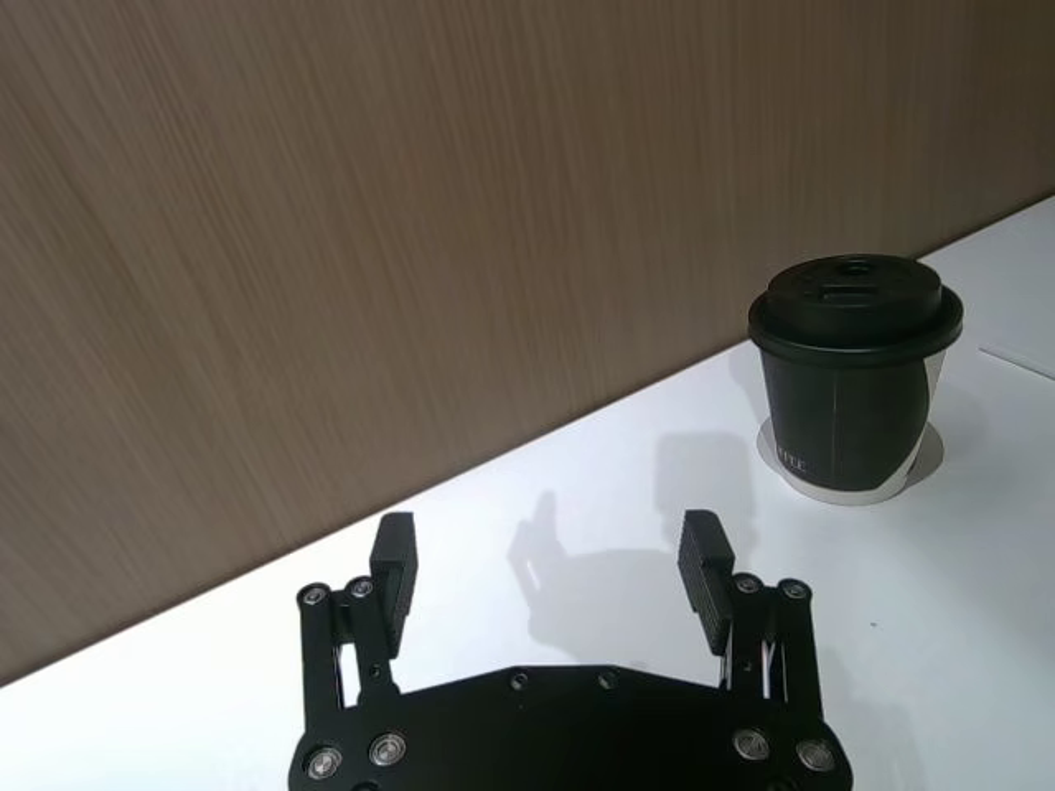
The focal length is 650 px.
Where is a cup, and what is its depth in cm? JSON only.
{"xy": [851, 330], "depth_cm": 27.2}
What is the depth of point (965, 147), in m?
0.530
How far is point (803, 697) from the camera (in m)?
0.125
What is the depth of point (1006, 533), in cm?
28.8
